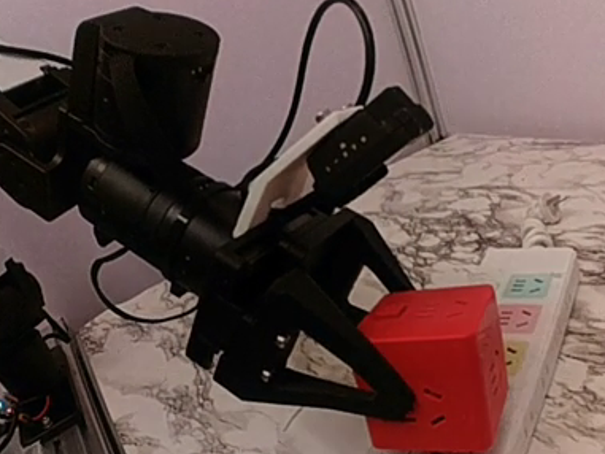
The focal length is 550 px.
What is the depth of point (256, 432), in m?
0.385
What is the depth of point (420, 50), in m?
0.932
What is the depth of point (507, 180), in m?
0.672
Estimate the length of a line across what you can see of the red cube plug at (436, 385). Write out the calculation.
Real size ~ 7.5 cm
Endpoints: (429, 291), (442, 451)
Size in the image = sqrt((442 - 429)**2 + (451 - 291)**2) = 161 px
